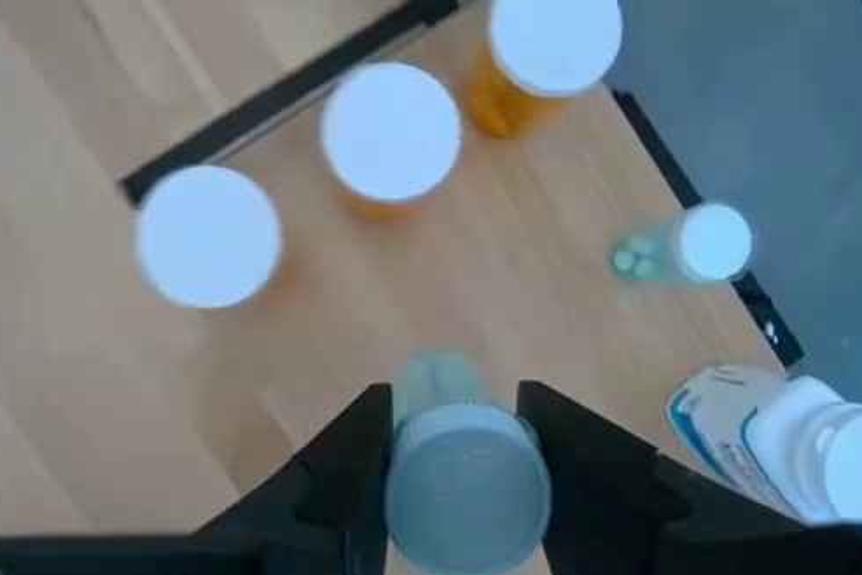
1. If you stuck a marker halfway between the white bottle seen at (x=829, y=457) and the white cap seen at (x=207, y=226), which side of the marker would the white bottle seen at (x=829, y=457) be on, right or left? Format: JSON
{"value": "right"}
2. Where would you grab the white bottle seen at (x=829, y=457), its right or left side, to pull it out toward the nearest side edge of the image? Format: JSON
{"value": "right"}
